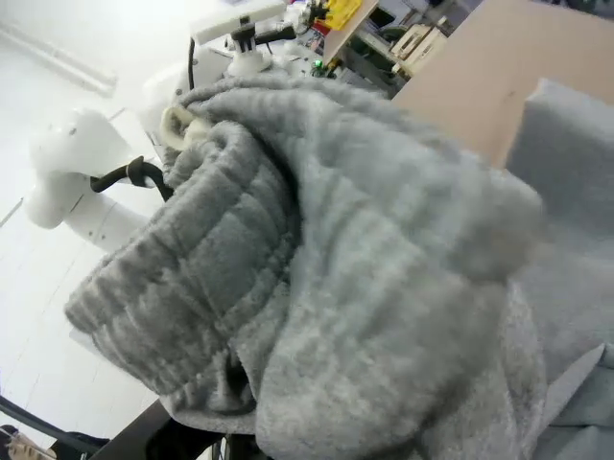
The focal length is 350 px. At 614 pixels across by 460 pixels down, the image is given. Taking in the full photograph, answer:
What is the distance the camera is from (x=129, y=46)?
3.220m

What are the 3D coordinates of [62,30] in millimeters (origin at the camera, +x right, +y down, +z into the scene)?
(-3030, -2596, 2958)

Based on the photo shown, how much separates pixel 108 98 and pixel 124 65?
1.712 ft

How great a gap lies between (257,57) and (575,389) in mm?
347

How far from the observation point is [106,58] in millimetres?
3296

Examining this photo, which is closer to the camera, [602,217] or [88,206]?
[602,217]

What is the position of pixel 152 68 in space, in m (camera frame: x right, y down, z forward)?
(-1.787, -1.970, 3.398)

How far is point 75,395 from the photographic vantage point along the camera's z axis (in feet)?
6.791

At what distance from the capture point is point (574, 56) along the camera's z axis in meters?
0.266

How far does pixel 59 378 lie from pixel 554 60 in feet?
10.189

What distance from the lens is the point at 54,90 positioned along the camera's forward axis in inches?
127.95

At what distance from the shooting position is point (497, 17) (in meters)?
0.440

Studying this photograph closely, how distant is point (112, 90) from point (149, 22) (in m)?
1.014

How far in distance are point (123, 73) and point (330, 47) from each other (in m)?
2.852

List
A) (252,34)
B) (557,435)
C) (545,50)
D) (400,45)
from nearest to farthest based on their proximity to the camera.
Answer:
(557,435)
(252,34)
(545,50)
(400,45)

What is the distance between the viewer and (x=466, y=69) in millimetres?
464

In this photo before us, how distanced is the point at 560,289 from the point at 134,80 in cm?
444.3

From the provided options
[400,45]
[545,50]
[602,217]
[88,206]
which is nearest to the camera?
[602,217]

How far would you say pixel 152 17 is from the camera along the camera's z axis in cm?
300.7

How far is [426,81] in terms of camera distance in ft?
1.878

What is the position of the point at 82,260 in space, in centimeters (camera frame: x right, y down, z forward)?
(-211.2, 19.6, 278.8)

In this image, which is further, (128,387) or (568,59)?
(128,387)

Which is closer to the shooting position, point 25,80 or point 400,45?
point 400,45
